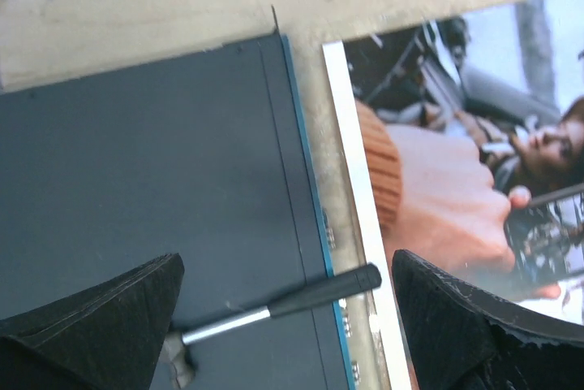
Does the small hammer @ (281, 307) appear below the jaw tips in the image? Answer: yes
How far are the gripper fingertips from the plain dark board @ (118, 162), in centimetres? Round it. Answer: 17 centimetres
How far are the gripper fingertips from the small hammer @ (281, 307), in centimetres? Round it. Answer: 11 centimetres
